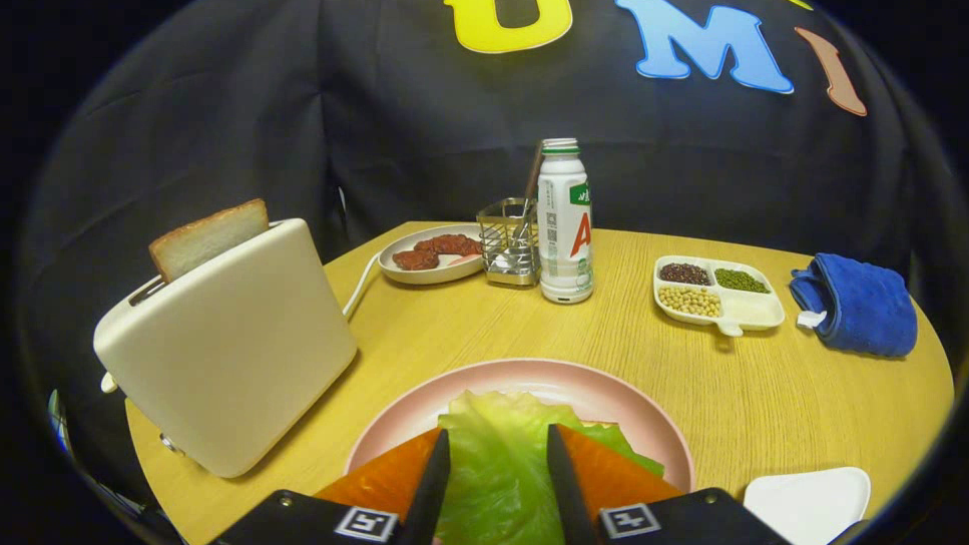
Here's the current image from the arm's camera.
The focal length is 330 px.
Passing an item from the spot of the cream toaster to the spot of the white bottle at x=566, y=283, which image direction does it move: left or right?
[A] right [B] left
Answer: A
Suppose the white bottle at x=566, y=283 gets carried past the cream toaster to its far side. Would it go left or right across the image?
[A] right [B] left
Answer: B
